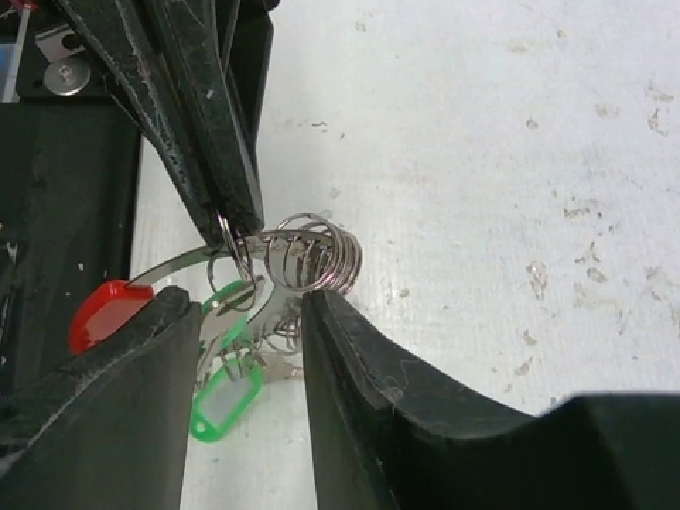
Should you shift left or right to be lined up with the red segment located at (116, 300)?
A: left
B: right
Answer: A: left
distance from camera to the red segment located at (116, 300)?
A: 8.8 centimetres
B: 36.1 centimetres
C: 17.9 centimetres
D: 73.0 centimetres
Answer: C: 17.9 centimetres
